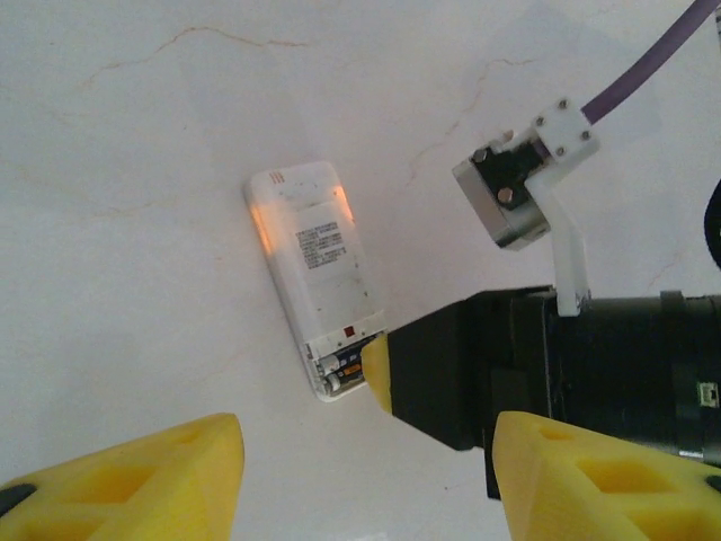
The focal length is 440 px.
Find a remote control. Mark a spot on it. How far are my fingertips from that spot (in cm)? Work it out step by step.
Where the fingertips would meet: at (368, 434), depth ≈ 9.4 cm
Remote control: at (321, 265), depth ≈ 23.7 cm
Ahead = object depth - fingertip depth = 23.7 - 9.4 = 14.3 cm
Right of the fingertips ≈ -2.3 cm
Down from the fingertips ≈ -3.7 cm
Distance = √(ahead² + right² + down²) = √(14.3² + (-2.3)² + (-3.7)²) = 14.9 cm
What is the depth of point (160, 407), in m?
0.20
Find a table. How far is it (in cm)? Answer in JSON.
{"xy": [135, 169], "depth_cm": 21.5}
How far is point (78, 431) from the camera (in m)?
0.19
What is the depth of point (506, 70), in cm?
37.2
